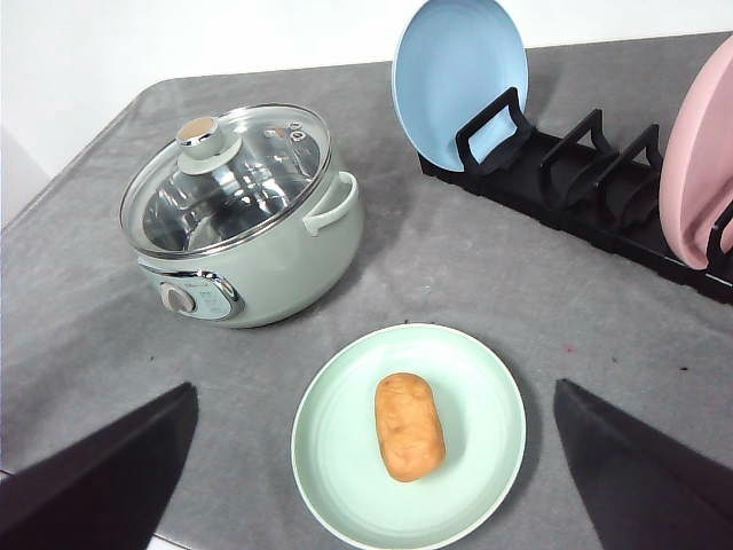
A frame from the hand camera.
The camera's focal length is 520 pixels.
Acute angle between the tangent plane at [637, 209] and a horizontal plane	30 deg
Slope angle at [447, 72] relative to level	72 deg
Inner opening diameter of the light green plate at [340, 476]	18.6 cm
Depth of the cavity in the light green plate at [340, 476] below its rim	1.9 cm
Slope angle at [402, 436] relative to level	7 deg
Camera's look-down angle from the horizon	47 deg
